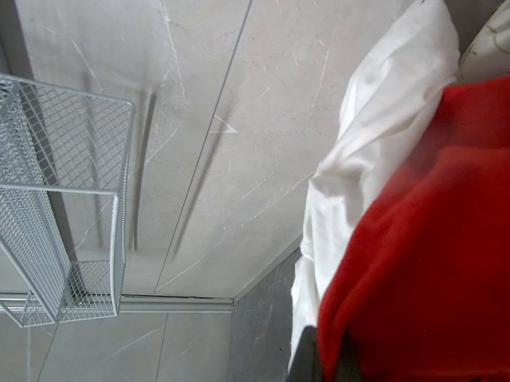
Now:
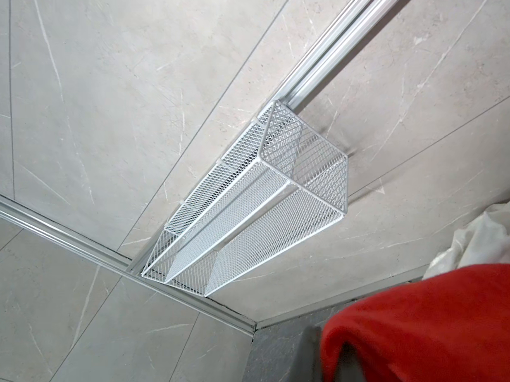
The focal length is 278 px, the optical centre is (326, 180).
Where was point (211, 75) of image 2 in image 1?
out of view
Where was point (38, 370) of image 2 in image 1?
out of view
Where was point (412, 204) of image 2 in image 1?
[279, 131]
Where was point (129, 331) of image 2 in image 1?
[91, 361]
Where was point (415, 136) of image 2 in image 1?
[208, 37]
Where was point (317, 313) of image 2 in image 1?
[267, 277]
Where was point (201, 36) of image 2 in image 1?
out of view
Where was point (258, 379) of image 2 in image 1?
[238, 355]
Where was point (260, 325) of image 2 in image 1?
[236, 300]
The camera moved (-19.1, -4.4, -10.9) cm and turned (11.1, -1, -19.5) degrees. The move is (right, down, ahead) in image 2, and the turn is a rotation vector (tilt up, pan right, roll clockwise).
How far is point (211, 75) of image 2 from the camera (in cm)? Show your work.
In image 1: out of view, so can't triangulate
Depth by eye ~ 37.6 cm
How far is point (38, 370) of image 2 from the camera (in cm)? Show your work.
In image 1: out of view, so can't triangulate
Depth by eye ~ 63.0 cm
